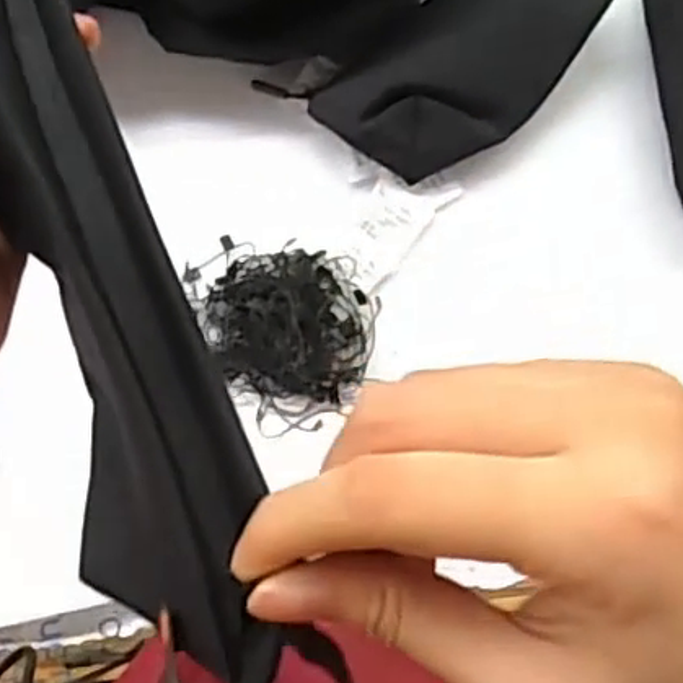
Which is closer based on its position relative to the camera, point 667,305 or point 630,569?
point 630,569

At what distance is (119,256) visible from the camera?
21.5 centimetres

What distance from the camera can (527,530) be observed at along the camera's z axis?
6.61 inches

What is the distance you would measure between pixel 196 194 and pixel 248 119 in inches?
2.27

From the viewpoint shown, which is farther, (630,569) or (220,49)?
(220,49)

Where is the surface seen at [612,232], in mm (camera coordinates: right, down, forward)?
(164, -67, 609)

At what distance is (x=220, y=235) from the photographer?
1.936 feet

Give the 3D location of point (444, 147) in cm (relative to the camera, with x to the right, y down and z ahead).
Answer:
(6.1, -11.6, 58.6)

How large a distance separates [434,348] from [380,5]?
8.35 inches

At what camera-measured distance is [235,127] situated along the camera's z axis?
600 millimetres

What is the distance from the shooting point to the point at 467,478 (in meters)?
0.171

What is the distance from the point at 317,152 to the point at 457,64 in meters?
0.099

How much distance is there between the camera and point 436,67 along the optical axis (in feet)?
1.956

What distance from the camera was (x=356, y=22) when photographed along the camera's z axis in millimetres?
599

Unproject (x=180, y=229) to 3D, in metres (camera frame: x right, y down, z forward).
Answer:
(-0.099, -0.069, 0.589)

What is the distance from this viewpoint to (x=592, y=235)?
1.999ft

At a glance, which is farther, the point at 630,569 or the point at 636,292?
the point at 636,292

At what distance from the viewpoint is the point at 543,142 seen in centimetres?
61.1

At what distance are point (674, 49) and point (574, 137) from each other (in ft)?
0.241

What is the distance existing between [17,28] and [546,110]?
17.77 inches
